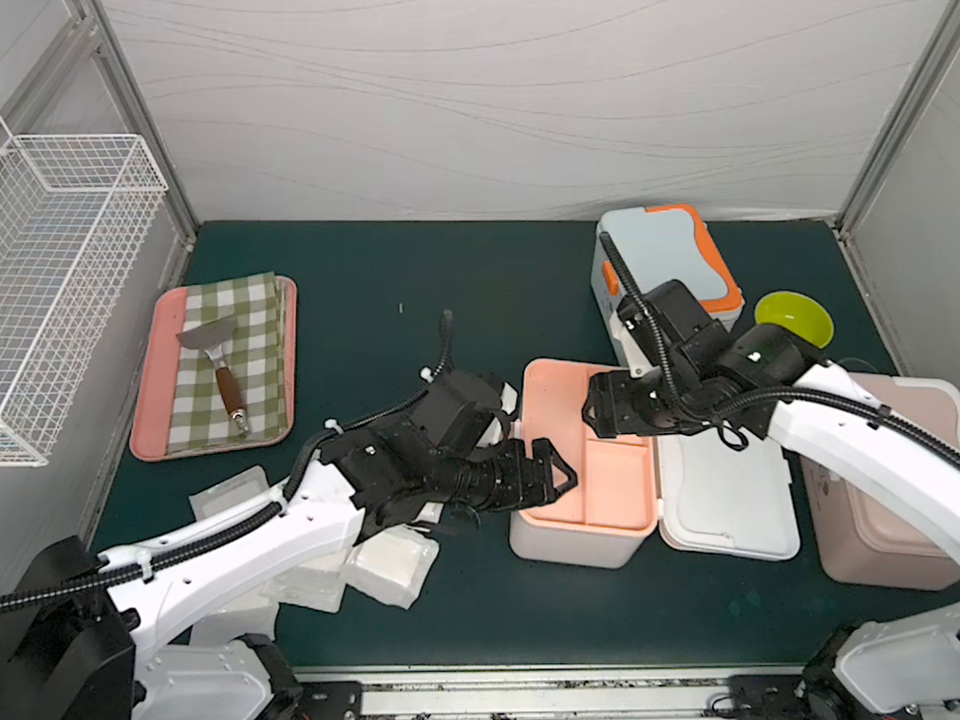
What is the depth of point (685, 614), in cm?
82.3
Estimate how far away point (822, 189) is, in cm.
121.6
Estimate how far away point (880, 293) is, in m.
1.200
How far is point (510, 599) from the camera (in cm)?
83.6
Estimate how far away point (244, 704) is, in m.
0.608
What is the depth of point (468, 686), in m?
0.784
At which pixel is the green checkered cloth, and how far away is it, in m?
(256, 354), 1.050 m
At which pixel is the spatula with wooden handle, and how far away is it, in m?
(220, 331), 1.082 m
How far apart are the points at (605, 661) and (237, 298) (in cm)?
75.0
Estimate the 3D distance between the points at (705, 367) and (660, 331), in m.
0.057
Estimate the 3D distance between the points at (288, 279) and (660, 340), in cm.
72.4
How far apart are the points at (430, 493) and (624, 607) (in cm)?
37.6
